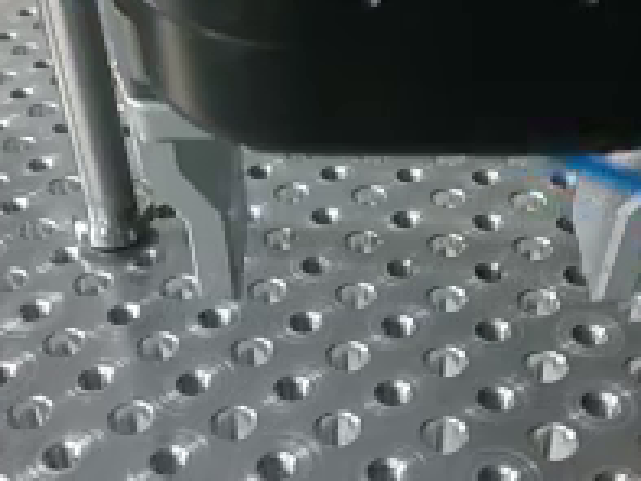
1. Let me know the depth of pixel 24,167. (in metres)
0.269 metres.
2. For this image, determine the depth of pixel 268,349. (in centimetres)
20.8 centimetres.
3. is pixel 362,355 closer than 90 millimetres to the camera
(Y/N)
N.
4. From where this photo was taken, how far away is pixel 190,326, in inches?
8.4 inches.
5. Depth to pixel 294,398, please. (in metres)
0.196 metres.
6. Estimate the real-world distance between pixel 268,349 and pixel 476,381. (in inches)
1.7 inches.
